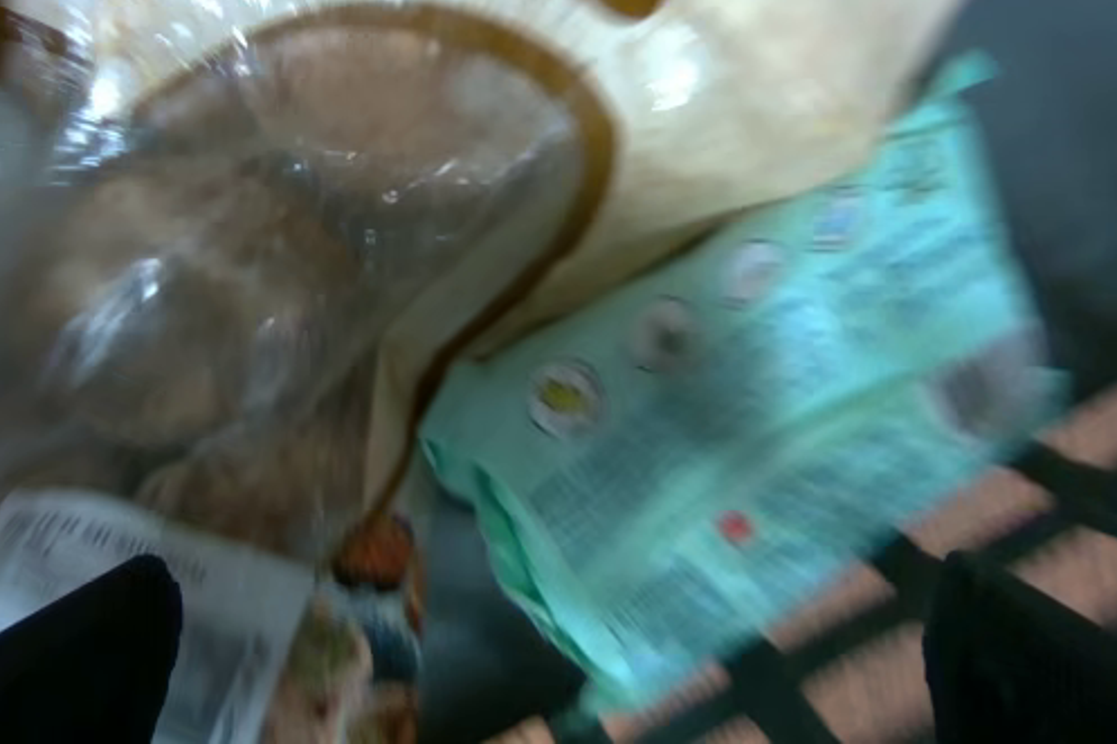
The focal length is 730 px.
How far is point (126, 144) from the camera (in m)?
0.106
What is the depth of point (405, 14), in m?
0.098
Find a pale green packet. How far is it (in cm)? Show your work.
Location: (697, 443)
Opposite edges: (495, 569), (1009, 258)
Apparent size = √((1009 - 495)² + (569 - 258)²) = 601 px
True size ≈ 11.4 cm
Distance from the camera = focal length × true size / apparent size = 730 × 11.4 / 601 = 13.8 cm
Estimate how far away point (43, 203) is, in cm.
10.9
